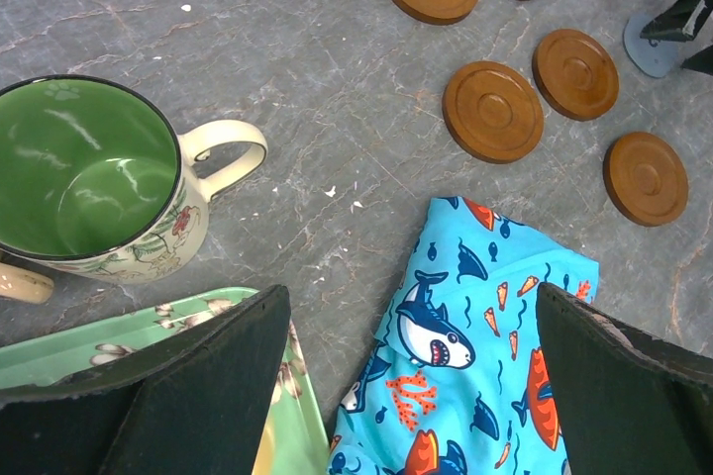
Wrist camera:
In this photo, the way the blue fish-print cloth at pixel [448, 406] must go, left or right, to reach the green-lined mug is left.
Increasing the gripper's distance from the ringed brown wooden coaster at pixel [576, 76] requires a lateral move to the left.
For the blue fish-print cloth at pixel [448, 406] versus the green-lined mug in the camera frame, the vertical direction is down.
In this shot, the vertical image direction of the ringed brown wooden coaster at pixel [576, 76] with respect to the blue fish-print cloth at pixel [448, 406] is up.
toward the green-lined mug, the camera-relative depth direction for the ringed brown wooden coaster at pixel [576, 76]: closer
